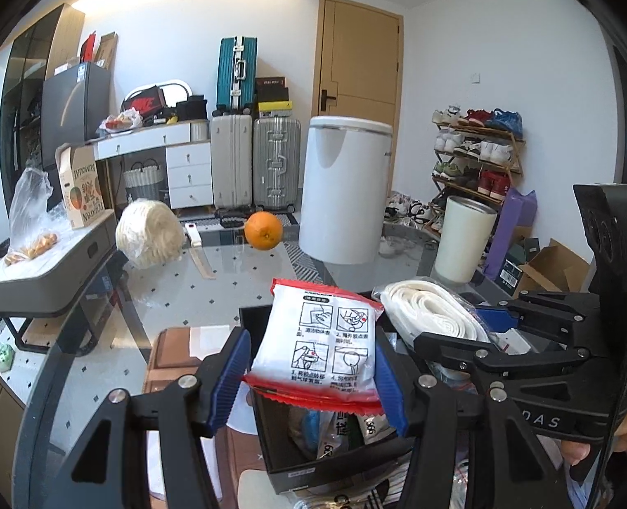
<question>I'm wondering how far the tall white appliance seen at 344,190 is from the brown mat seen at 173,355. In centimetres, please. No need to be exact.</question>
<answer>about 30 centimeters</answer>
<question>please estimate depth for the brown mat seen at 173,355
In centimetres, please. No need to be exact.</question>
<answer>about 21 centimeters</answer>
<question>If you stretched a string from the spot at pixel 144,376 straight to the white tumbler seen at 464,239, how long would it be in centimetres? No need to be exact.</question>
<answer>about 43 centimeters</answer>
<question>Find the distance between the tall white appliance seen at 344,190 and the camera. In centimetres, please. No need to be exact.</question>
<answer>about 36 centimeters</answer>
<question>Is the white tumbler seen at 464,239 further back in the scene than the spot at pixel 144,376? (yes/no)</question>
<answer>yes</answer>
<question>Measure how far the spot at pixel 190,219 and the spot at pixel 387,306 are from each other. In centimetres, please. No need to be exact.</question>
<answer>about 193 centimeters</answer>
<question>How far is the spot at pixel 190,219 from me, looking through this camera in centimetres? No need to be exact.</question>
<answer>about 179 centimeters</answer>
